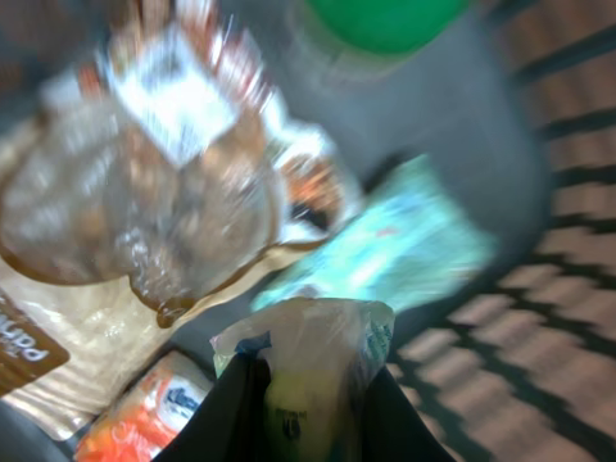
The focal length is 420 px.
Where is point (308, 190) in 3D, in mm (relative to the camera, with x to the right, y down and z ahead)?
(0, -21, 216)

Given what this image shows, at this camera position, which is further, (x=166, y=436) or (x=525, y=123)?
(x=525, y=123)

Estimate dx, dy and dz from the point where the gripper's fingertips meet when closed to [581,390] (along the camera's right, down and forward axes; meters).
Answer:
(0.108, 0.028, 0.066)

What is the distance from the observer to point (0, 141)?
20.8 centimetres

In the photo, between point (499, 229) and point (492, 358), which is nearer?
point (492, 358)

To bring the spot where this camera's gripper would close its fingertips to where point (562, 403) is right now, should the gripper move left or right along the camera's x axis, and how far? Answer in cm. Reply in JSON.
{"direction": "right", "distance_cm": 10.1}

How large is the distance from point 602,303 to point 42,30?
0.277 meters

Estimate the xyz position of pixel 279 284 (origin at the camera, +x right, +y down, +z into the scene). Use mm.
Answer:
(-16, 29, 227)

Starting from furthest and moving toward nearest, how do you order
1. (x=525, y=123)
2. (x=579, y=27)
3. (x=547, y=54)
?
1. (x=525, y=123)
2. (x=547, y=54)
3. (x=579, y=27)

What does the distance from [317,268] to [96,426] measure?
5.93 inches

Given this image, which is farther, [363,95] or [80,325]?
[363,95]

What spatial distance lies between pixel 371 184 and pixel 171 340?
0.147m

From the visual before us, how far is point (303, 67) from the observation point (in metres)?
0.224

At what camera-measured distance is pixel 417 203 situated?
216mm

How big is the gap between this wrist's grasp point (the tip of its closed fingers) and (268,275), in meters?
0.137

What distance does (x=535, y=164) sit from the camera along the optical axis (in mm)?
247

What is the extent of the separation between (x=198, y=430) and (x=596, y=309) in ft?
0.641

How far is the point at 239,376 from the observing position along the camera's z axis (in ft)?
0.265

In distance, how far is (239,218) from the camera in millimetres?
212

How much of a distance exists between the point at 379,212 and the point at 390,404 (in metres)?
0.152

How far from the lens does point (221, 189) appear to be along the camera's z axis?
0.206 m

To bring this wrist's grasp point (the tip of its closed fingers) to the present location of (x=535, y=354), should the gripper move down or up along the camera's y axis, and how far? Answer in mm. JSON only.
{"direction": "down", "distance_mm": 22}

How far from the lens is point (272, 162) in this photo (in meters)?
0.210

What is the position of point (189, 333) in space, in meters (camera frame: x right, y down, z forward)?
(-0.069, 0.059, 0.241)

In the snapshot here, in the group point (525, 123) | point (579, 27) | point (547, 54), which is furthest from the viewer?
point (525, 123)

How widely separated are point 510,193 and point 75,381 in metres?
0.267

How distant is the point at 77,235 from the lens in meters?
0.203
